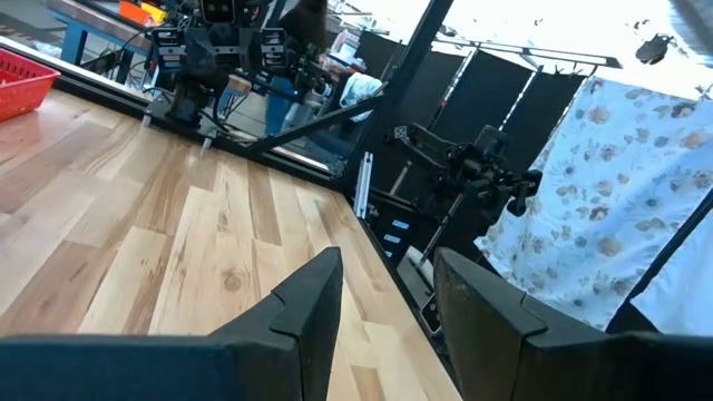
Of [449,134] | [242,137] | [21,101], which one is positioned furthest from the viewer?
[449,134]

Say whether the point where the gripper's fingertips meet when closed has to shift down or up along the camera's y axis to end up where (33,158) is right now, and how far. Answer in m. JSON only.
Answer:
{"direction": "up", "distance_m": 0.070}

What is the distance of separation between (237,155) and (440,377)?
0.551m

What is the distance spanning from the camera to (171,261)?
0.365m

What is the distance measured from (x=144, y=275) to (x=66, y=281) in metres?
0.058

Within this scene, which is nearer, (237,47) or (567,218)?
(237,47)

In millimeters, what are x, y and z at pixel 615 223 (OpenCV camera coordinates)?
(1327, 101, 1848)

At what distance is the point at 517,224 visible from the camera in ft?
7.928

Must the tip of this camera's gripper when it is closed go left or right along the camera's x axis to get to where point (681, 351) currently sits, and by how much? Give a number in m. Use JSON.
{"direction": "right", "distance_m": 0.022}

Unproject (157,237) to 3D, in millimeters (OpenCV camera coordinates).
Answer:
(-217, 37, 386)

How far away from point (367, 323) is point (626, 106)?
2141 mm

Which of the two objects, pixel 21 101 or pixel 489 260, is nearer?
pixel 21 101

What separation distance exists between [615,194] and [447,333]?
2221 mm

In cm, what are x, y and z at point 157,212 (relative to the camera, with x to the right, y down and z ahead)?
(-24.0, 1.0, 42.8)

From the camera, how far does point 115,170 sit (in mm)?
462

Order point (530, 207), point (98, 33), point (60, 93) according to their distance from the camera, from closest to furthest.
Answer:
point (60, 93) < point (98, 33) < point (530, 207)

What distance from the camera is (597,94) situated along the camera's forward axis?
204.0cm

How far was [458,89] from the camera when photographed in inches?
129.74

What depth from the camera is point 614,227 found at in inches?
72.82

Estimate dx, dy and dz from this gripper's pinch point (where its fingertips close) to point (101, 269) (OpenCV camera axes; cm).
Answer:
(-23.6, 3.8, 20.5)

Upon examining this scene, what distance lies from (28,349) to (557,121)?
270.9 centimetres

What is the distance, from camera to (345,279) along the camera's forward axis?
1.640 feet

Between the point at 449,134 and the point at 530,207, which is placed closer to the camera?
the point at 530,207

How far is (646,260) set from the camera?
168.1cm

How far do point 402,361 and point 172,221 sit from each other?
0.313m

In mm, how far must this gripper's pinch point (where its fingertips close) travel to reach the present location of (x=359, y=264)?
458

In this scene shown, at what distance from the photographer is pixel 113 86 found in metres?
0.682
